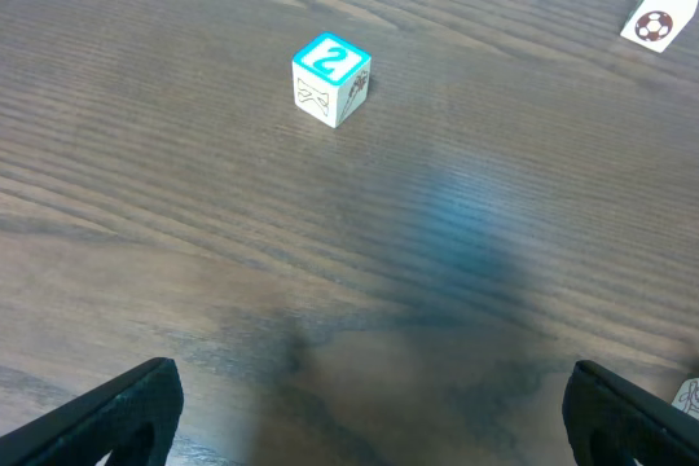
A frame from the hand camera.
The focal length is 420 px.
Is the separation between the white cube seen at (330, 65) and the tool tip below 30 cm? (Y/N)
Y.
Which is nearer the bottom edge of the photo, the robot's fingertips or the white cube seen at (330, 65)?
The robot's fingertips.
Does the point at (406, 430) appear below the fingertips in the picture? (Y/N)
Y.
